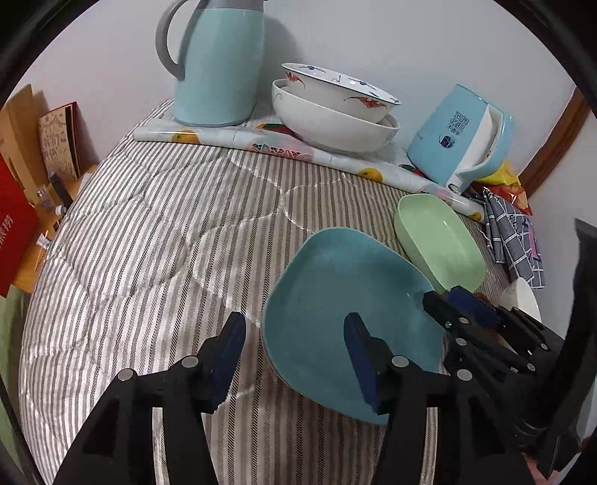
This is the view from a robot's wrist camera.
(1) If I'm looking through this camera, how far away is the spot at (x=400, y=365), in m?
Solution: 0.072
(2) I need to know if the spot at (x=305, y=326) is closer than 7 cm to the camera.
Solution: No.
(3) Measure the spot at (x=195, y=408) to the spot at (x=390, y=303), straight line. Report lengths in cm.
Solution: 17.6
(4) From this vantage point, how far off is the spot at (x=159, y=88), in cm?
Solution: 29.8
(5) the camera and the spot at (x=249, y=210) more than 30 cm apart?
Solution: No.
